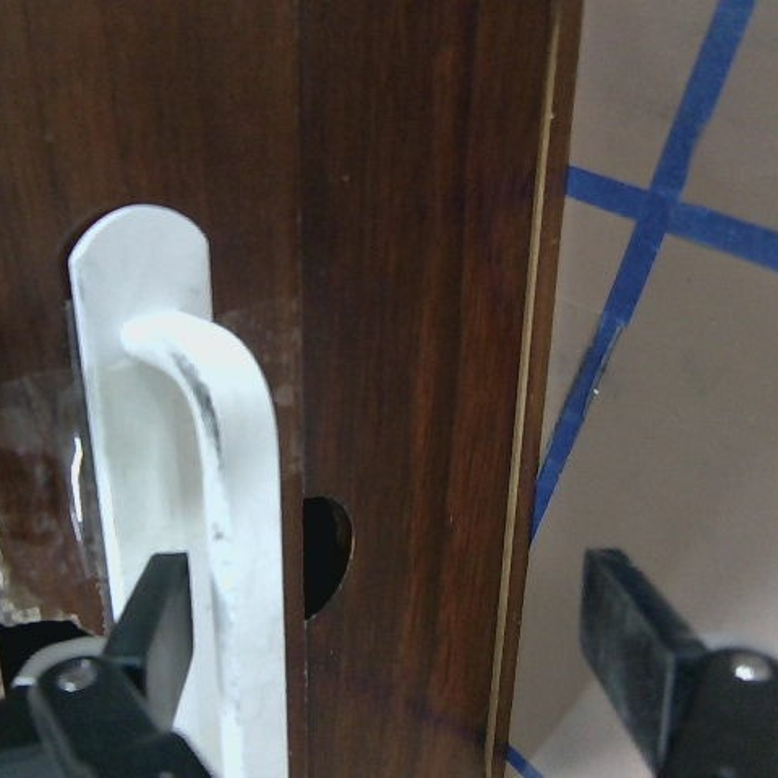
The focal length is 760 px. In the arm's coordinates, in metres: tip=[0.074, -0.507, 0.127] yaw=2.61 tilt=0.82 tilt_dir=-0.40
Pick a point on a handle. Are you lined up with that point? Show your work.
Handle: at (205, 488)
Spot straight below the gripper: (666, 422)
Offset right in the picture ≈ -0.009 m
Offset up in the picture ≈ 0.027 m (measured in the arm's xy plane; from this camera angle, the point appears below the landing spot)
Picture right, in the arm's axes = (cos(yaw), sin(yaw)) = (cos(2.61), sin(2.61)) = (-0.862, 0.507)
Picture up, in the arm's axes = (-sin(yaw), cos(yaw)) = (-0.507, -0.862)
Move = offset right × picture right + offset up × picture up = -0.009 × (-0.862, 0.507) + 0.027 × (-0.507, -0.862) = (-0.006, -0.028) m
Target = tip + move = (0.074, -0.507) + (-0.006, -0.028) = (0.068, -0.535) m
Distance to move = √((-0.006)² + (-0.028)²) = 0.029 m
Lined up (within 0.02 m)? 0.029 ≥ 0.02, so no
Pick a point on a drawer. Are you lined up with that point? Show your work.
Drawer: at (417, 326)
Spot straight below the gripper: (666, 422)
Offset right in the picture ≈ -0.042 m
Offset up in the picture ≈ 0.036 m
Picture right, in the arm's axes = (cos(yaw), sin(yaw)) = (cos(2.61), sin(2.61)) = (-0.862, 0.507)
Picture up, in the arm's axes = (-sin(yaw), cos(yaw)) = (-0.507, -0.862)
Move = offset right × picture right + offset up × picture up = -0.042 × (-0.862, 0.507) + 0.036 × (-0.507, -0.862) = (0.018, -0.052) m
Target = tip + move = (0.074, -0.507) + (0.018, -0.052) = (0.092, -0.559) m
Distance to move = √(0.018² + (-0.052)²) = 0.055 m
Lined up (within 0.02 m)? 0.055 ≥ 0.02, so no
